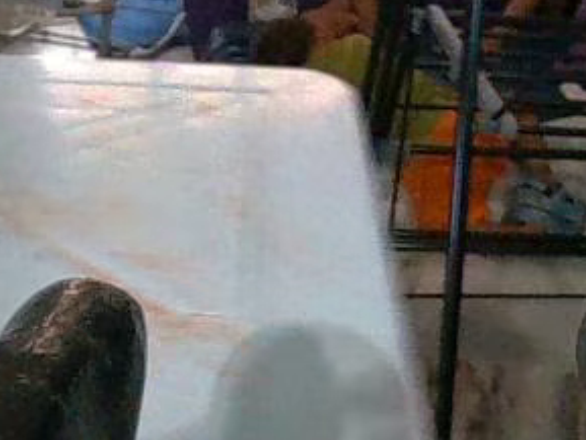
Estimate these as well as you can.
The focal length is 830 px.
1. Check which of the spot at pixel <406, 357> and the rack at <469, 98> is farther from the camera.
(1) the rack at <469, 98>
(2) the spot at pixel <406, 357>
1
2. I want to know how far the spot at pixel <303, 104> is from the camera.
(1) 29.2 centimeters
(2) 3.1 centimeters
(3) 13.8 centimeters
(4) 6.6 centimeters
1
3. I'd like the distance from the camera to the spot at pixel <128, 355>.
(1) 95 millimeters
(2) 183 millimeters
1
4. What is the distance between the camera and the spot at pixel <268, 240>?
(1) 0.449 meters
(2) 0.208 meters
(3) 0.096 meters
2
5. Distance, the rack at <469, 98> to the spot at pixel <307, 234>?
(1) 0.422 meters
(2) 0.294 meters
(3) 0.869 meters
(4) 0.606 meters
4
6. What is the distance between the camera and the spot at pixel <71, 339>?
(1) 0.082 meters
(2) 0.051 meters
1
